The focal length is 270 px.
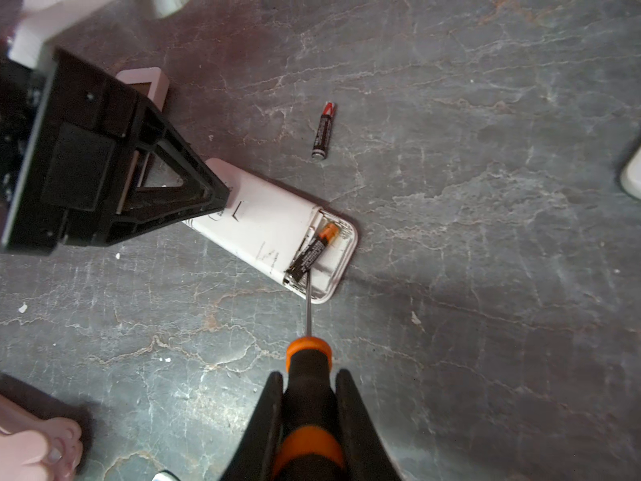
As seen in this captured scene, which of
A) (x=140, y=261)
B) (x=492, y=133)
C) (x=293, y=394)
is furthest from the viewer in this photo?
(x=140, y=261)

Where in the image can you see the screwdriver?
(308, 354)

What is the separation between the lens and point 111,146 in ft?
0.325

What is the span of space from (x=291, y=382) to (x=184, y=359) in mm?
138

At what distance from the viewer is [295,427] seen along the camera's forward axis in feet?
0.233

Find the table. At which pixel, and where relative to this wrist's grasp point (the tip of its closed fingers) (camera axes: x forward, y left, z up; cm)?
[486,312], offset (6.6, -10.1, 1.0)

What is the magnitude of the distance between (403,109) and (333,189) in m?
0.076

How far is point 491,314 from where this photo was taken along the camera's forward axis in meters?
0.161

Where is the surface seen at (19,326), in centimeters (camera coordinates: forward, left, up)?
(22.0, 26.2, -7.0)

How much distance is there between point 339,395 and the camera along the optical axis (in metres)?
0.073

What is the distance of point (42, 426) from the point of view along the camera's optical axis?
0.580 feet

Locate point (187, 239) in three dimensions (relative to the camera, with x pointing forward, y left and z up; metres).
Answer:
(0.209, 0.107, 0.001)

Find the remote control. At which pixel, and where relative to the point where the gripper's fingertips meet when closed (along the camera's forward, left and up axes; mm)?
(270, 225), offset (85, 27, 58)

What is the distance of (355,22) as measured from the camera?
0.228 meters

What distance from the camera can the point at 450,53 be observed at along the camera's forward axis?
20.4cm

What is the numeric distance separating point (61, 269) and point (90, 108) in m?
0.213

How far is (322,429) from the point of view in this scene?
71mm

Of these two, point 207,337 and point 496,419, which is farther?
point 207,337

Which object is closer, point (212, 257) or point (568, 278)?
point (568, 278)
